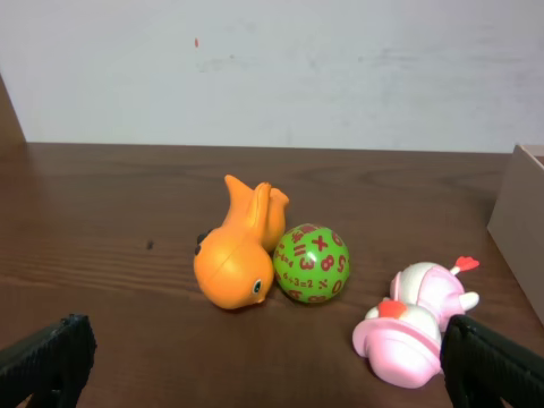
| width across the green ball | 6.4 cm |
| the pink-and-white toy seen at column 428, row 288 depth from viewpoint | 27.3 cm |
